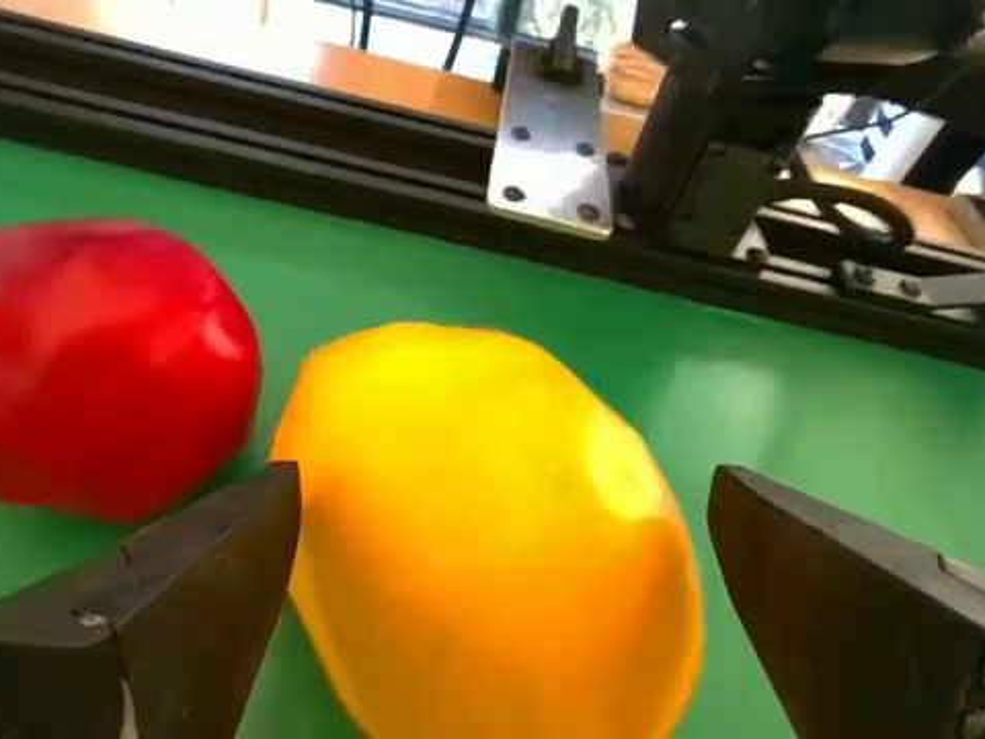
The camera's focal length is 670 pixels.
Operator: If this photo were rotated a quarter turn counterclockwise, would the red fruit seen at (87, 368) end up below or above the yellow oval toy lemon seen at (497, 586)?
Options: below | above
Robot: below
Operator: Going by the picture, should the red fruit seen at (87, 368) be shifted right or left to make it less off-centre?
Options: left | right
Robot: right
